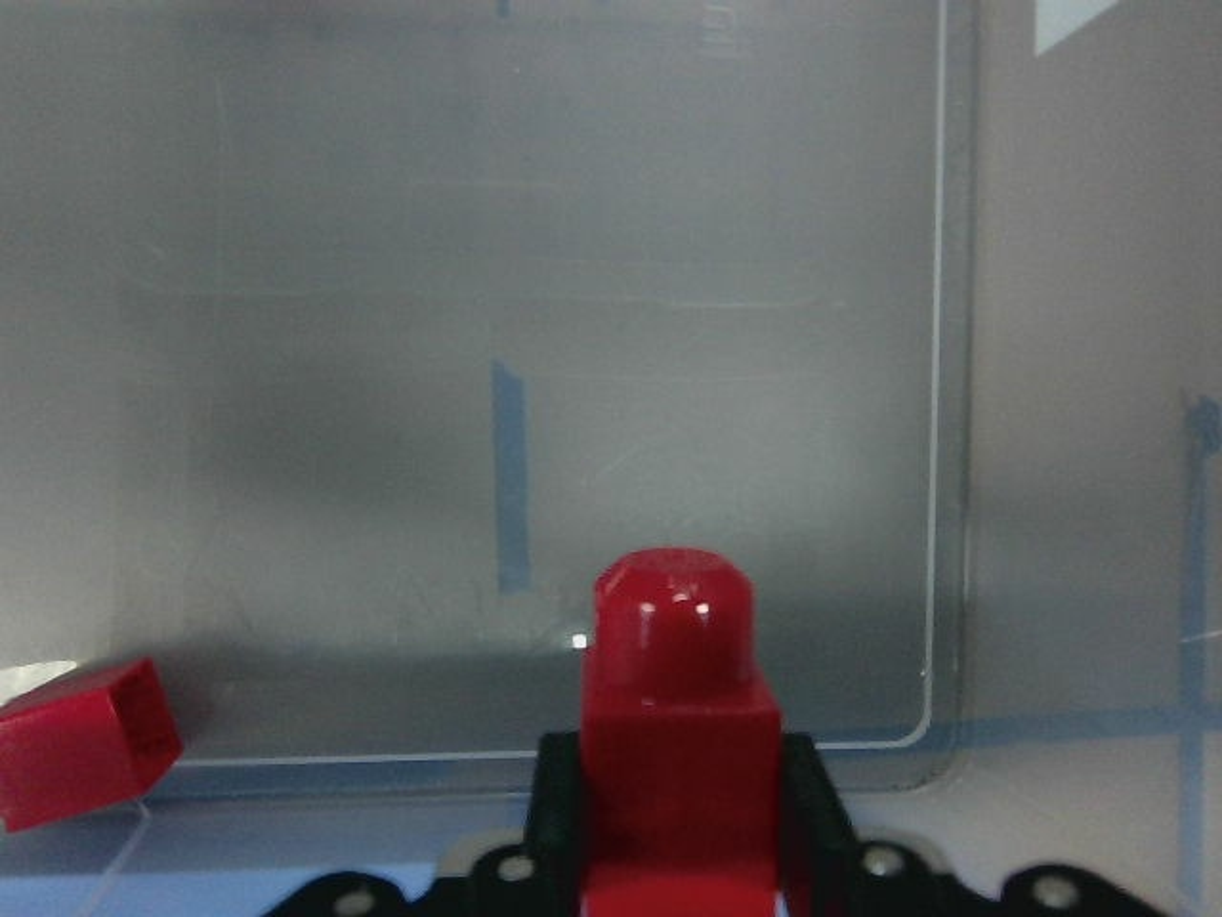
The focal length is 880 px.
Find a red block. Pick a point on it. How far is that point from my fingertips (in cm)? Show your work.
Where the fingertips would meet: pixel (684, 779), depth ≈ 16.0 cm
Red block: pixel (680, 717), depth ≈ 14.5 cm
Forward = object depth − fingertip depth = 14.5 − 16.0 = -1.5 cm
Right of the fingertips ≈ -0.2 cm
Down from the fingertips ≈ -1.6 cm
Distance = √(forward² + right² + down²) = √((-1.5)² + (-0.2)² + (-1.6)²) = 2.2 cm
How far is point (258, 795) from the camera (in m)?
0.275
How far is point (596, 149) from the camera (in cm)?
27.9
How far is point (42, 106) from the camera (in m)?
0.260
